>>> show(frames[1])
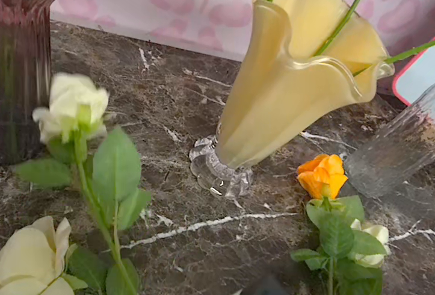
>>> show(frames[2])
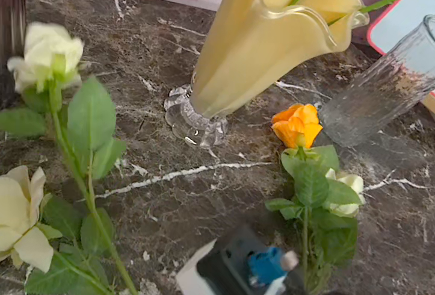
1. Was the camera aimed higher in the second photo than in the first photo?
no
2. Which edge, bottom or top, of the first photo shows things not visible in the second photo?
top
